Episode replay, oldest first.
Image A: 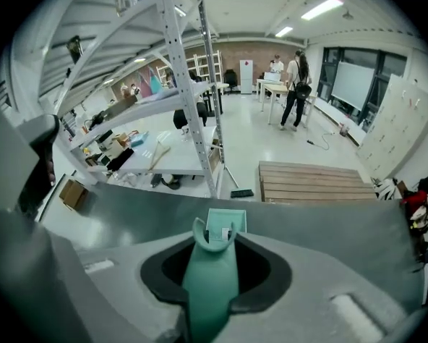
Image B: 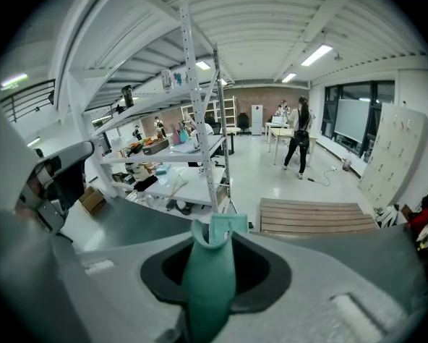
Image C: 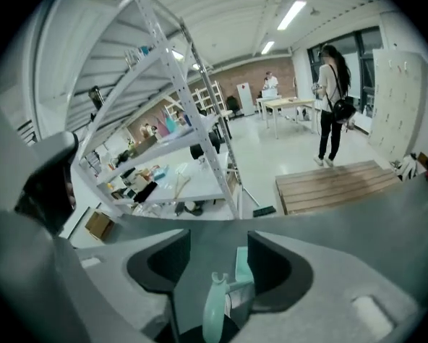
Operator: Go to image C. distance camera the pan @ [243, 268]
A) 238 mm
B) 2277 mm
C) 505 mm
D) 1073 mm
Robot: C)
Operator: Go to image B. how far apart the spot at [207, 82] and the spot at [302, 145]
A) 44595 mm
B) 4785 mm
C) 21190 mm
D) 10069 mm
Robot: B)
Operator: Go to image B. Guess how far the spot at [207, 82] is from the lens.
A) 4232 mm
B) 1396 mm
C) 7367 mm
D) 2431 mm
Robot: A)
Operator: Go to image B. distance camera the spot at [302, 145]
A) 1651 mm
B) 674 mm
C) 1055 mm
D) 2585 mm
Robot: A)
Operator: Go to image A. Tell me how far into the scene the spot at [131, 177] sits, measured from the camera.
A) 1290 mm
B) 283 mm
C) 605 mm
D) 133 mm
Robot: A)
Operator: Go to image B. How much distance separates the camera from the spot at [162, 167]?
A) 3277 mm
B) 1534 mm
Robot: B)
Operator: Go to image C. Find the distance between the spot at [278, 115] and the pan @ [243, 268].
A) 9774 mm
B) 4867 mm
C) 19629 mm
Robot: B)
